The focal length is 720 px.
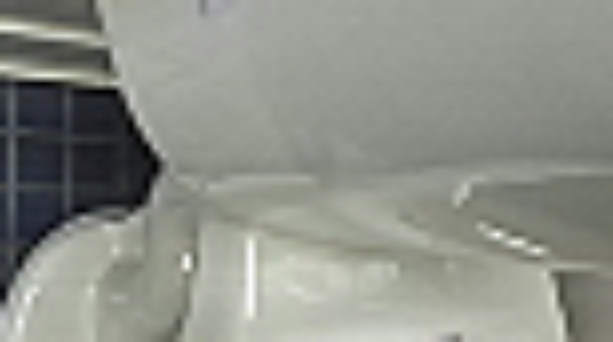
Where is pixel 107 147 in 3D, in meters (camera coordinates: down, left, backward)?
(-0.023, 0.193, -0.723)

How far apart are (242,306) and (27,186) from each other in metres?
0.425

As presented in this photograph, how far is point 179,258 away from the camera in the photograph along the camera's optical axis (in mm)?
566

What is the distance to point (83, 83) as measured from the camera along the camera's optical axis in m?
0.715

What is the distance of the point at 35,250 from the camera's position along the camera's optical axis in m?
0.672

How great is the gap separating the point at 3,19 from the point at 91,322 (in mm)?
272

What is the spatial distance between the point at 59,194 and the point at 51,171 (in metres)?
0.023

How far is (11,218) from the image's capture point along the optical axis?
0.666 meters

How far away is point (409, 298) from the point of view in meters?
0.373

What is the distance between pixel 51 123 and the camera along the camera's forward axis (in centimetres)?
69.5

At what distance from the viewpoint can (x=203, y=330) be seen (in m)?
0.324

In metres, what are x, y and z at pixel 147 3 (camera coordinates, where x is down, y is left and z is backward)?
(-0.055, 0.052, -0.243)

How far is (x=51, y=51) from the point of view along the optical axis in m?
0.667

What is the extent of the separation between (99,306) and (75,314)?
0.021m

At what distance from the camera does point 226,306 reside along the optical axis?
32.0cm

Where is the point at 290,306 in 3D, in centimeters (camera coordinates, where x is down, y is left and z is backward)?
(6.2, 0.7, -33.0)
